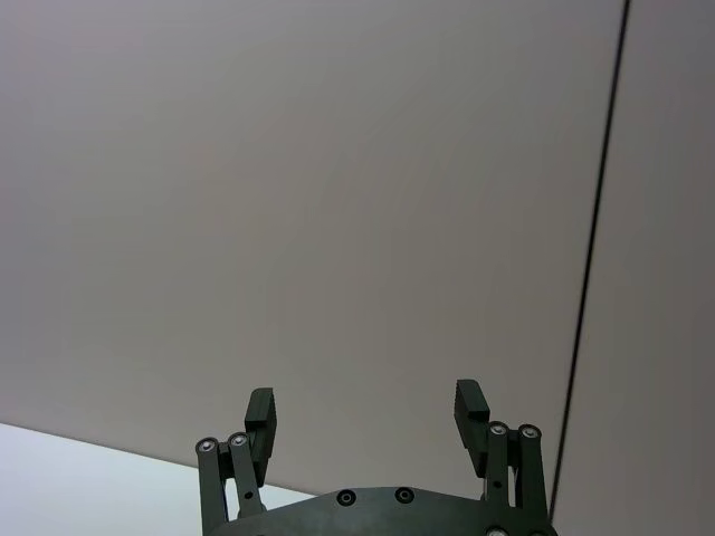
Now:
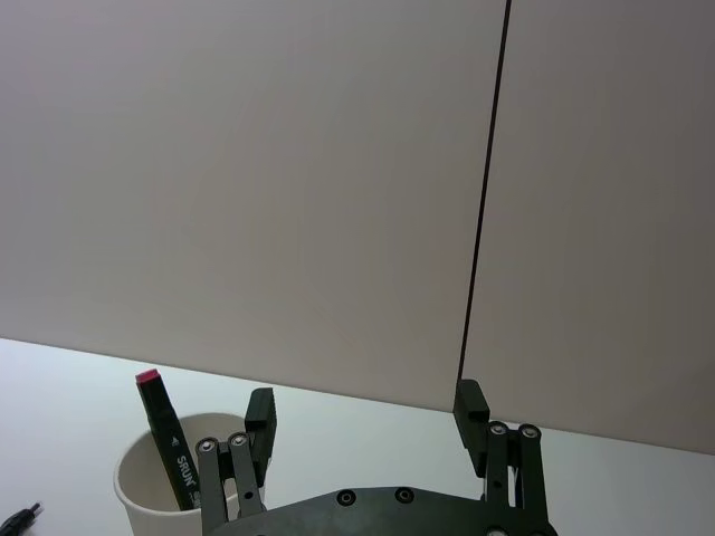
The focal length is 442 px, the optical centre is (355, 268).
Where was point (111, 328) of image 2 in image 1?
[130, 419]
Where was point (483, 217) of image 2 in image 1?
[587, 304]
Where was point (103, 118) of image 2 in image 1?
[133, 185]
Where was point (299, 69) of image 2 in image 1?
[361, 129]
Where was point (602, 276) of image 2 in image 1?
out of view
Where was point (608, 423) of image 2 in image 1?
out of view
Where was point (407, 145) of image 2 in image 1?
[491, 217]
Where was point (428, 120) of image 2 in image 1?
[518, 187]
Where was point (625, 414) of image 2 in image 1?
out of view
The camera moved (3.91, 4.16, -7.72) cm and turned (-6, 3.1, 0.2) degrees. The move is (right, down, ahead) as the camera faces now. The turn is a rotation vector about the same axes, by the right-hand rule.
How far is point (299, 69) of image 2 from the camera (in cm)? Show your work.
In image 1: (361, 129)
Lens distortion: small
Corrected for the turn = (361, 129) rotated by (6, -3.1, -0.2) degrees = (336, 76)
Disparity in x = 336 - 299 = 37 px
Pixels from centre = 336 - 355 = -19 px
Depth = (focal length * move right - pixels from centre * move ahead) / disparity = (442 * 3.91 - (-19) * (-7.72)) / 37 = (1728.22 - 146.68) / 37 = 1581.54 / 37 = 42.7 cm
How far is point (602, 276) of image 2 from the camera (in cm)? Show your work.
In image 1: out of view, so can't triangulate
Depth ~ 42.5 cm
